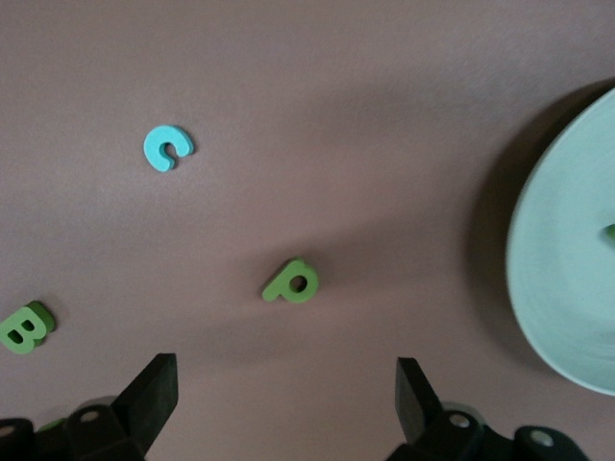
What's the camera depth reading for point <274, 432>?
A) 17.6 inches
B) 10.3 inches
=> B)
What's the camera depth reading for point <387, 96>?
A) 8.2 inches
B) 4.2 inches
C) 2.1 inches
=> A)
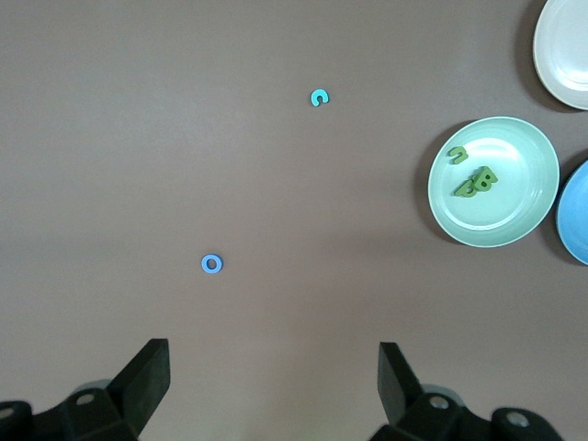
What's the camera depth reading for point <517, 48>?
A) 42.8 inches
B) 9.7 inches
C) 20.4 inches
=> C)
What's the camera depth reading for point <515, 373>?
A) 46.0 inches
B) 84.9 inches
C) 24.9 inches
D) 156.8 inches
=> C)
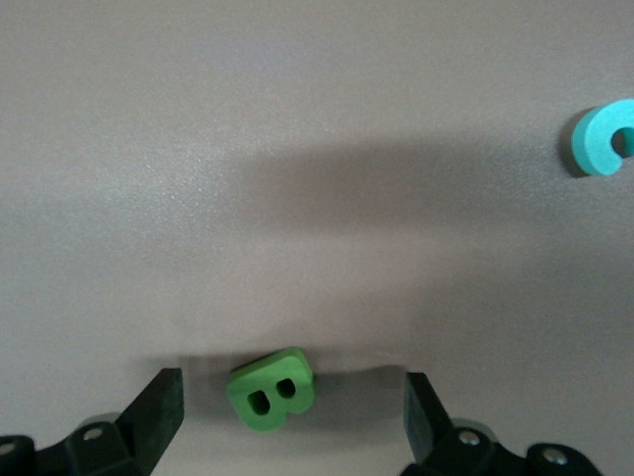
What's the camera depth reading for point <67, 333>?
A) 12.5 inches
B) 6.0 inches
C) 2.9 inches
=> B)
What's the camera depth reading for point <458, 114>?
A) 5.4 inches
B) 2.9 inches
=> A)
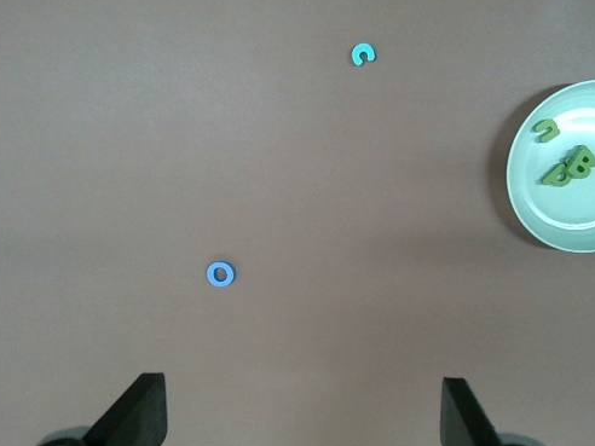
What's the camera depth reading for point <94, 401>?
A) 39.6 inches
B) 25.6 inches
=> B)
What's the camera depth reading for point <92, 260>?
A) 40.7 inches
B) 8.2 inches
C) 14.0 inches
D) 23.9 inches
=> D)
